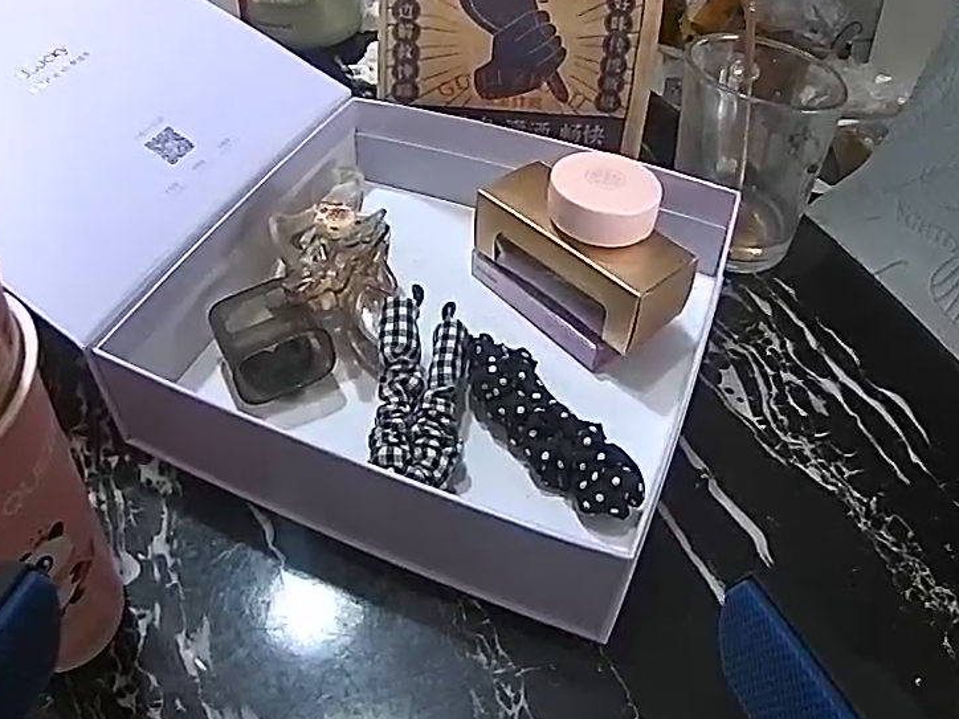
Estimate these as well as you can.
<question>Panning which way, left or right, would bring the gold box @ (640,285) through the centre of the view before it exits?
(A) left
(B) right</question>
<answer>(B) right</answer>
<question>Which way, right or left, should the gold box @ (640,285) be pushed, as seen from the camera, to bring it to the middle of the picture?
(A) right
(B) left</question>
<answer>(B) left</answer>
